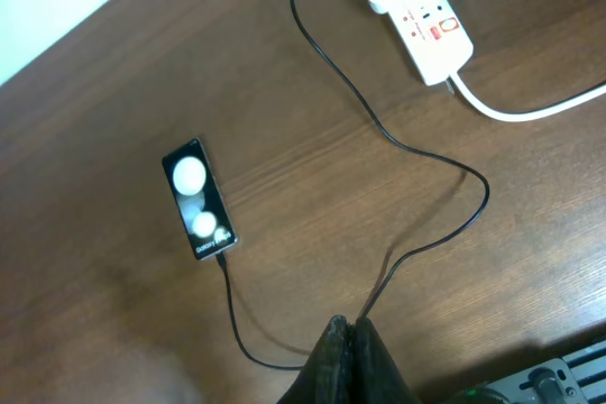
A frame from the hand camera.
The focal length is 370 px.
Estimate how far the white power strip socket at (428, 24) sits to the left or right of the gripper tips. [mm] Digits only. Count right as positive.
85
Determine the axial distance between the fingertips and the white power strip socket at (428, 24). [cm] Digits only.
40.3
